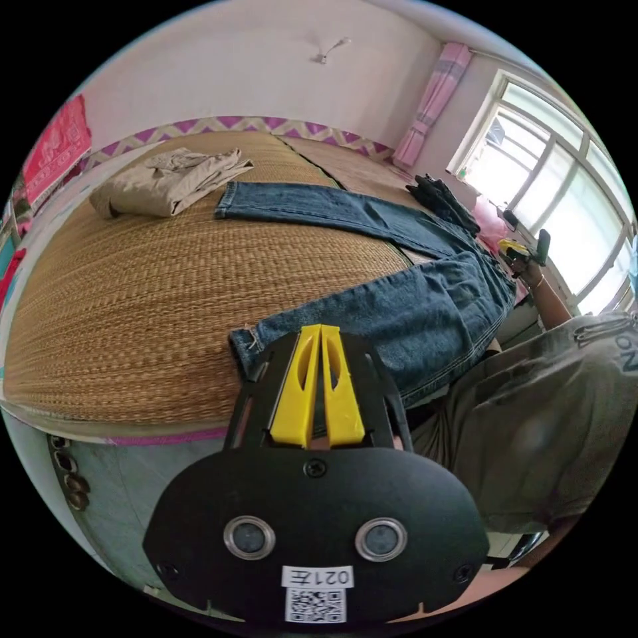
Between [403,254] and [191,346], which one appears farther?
[403,254]

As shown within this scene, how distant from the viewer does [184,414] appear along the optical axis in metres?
0.25

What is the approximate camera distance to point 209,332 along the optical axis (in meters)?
0.33

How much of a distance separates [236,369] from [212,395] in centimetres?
6.5

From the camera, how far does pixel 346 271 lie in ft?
1.71

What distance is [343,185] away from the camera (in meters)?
0.97

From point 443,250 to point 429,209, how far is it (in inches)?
33.32

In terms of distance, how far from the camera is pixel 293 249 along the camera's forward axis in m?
0.52

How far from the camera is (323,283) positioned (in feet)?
1.55

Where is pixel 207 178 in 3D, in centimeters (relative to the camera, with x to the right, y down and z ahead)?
(-48.3, -62.2, 55.9)

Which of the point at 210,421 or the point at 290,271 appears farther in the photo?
the point at 290,271

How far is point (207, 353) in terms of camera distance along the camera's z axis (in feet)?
1.02

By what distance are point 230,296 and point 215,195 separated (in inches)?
22.62

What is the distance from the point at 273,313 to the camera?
0.39 meters

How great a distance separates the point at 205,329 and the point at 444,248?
44.29 inches

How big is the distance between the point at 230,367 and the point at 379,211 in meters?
0.95

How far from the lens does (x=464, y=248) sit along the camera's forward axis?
935 mm

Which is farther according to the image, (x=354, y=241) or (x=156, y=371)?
(x=354, y=241)

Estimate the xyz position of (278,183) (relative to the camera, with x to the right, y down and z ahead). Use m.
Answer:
(-0.203, -0.677, 0.730)

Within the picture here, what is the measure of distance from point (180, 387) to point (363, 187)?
144.6 centimetres

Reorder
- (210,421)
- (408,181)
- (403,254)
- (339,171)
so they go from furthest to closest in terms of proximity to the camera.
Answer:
(408,181) → (339,171) → (403,254) → (210,421)

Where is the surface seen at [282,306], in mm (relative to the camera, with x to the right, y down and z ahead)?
(-86, -41, 403)

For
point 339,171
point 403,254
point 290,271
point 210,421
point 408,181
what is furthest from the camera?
point 408,181
